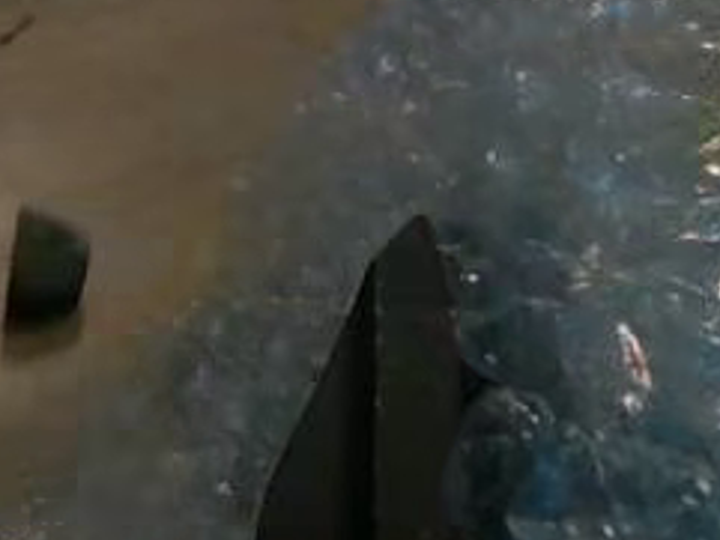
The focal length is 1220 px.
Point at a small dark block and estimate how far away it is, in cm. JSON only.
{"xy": [40, 264], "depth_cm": 28.5}
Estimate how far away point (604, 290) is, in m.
0.089
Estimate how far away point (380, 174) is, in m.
0.123
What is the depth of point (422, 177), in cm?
11.6
